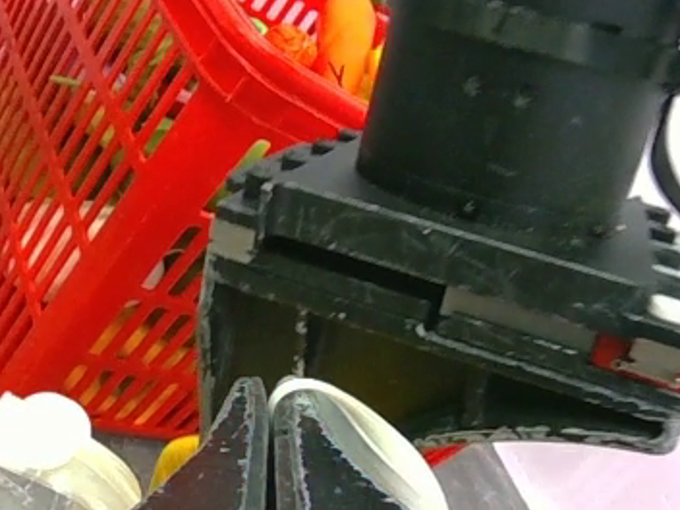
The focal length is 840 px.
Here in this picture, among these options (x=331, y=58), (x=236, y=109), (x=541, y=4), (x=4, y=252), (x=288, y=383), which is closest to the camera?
(x=541, y=4)

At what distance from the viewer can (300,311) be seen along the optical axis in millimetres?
178

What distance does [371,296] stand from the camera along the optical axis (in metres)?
0.165

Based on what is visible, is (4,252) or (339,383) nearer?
(339,383)

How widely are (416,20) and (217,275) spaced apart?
0.210 feet

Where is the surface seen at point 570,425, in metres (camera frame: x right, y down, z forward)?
(0.045, 0.034, 0.165)

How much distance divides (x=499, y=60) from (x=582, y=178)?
0.026m

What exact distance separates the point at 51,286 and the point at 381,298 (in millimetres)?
264

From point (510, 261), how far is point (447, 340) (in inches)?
0.86

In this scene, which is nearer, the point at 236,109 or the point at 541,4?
the point at 541,4

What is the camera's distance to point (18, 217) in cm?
42.0

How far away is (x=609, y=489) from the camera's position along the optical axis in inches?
30.10

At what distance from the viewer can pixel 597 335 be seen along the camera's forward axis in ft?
0.509

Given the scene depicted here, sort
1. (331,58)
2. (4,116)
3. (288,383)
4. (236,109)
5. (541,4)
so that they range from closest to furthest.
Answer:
(541,4)
(288,383)
(236,109)
(4,116)
(331,58)

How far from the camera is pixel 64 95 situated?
0.402 meters

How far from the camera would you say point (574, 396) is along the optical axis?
0.159m

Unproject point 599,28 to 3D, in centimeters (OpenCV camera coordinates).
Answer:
(4.3, -3.8, 14.6)

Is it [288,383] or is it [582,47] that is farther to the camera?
[288,383]

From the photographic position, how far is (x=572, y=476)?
793 mm

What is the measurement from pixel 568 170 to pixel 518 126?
13 mm

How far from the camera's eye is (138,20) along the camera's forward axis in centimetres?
36.5

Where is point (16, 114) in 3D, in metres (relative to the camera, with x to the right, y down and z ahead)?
(-0.173, -0.075, 0.439)

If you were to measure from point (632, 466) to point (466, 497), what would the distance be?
0.163m
